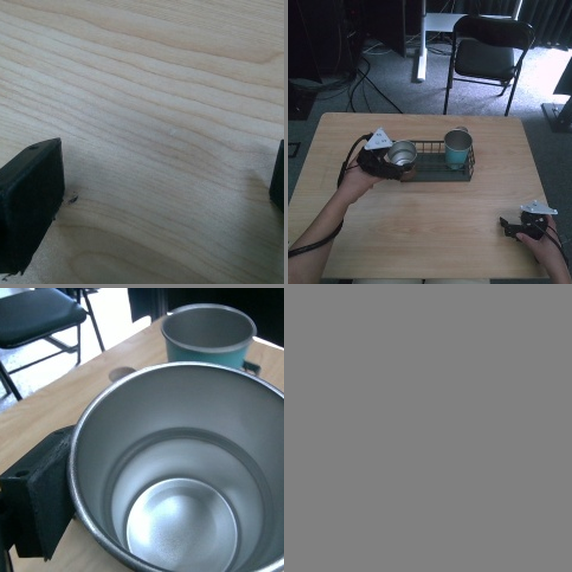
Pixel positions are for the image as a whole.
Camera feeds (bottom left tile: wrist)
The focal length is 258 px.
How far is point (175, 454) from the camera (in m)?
0.13
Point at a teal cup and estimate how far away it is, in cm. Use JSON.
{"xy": [208, 337], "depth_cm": 27.4}
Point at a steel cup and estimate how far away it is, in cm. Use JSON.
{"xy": [199, 470], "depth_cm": 13.1}
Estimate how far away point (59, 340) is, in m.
1.72
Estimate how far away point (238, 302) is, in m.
1.33
